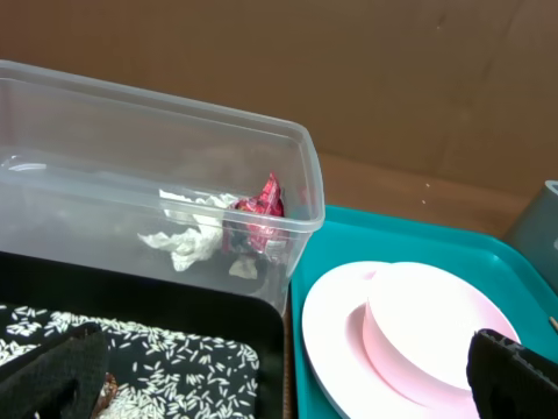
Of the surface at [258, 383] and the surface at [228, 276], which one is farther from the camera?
I'd go with the surface at [228, 276].
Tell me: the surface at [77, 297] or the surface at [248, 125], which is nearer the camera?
The surface at [77, 297], by the look of it.
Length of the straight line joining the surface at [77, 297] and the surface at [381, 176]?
It comes to 470 millimeters.
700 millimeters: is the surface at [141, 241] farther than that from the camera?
nope
